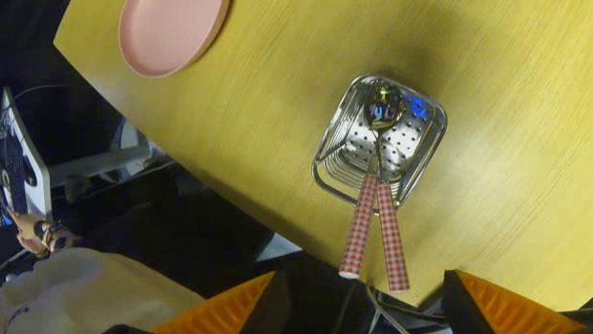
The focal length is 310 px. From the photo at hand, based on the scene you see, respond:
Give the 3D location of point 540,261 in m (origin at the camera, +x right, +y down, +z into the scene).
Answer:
(0.273, 0.132, 0.264)

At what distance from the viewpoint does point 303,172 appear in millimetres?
349

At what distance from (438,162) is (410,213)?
0.070m

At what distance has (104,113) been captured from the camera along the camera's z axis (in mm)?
1375

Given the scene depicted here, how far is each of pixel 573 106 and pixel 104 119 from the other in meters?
1.757

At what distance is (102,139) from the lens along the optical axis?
4.744 feet

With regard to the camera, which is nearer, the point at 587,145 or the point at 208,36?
the point at 587,145

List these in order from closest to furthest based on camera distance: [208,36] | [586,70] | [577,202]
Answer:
[586,70]
[577,202]
[208,36]

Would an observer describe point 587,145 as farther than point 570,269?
No

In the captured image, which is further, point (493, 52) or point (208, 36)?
point (208, 36)

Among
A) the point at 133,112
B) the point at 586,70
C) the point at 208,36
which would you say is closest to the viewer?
the point at 586,70

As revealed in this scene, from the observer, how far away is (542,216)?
25.5 cm

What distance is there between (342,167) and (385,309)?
21.5 cm

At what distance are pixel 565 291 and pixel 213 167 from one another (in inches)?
19.47

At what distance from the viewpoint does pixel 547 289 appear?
0.266 metres

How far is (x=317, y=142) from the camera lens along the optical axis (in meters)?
0.334

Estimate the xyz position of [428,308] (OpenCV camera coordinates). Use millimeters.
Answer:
(149, 201, 320)

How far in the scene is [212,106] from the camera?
0.376 meters

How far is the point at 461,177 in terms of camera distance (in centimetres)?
28.2

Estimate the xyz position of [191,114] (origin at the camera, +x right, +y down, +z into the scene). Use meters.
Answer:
(-0.140, -0.077, 0.390)

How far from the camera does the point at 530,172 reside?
0.252m

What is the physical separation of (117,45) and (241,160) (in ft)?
1.071

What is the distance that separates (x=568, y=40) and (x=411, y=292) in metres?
0.379
